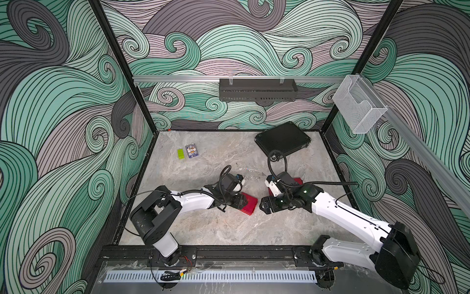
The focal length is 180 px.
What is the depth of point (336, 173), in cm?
102.4
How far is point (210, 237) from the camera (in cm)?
80.5
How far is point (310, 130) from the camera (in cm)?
126.2
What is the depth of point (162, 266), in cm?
72.4
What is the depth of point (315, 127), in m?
1.27
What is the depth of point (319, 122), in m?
1.23
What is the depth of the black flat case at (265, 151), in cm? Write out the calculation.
Actual size ≈ 18.7 cm
Edge pixels: (254, 141), (276, 161)
Apparent size = √((276 − 254)² + (161 − 141)²) = 30 px
Distance = focal length × actual size / apparent size = 180 × 18.7 / 30 = 112.2 cm
